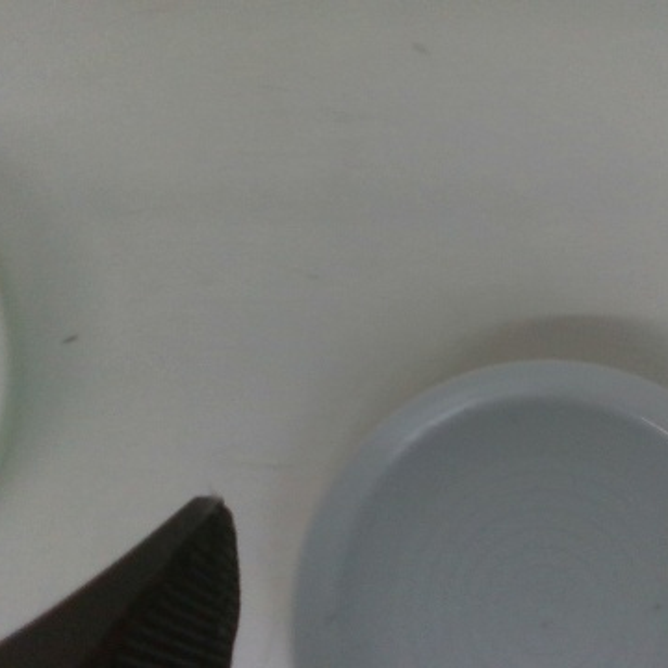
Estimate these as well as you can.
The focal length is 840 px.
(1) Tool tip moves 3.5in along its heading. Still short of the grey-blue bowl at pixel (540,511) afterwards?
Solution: Yes.
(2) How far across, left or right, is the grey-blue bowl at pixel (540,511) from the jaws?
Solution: Right 0.040m.
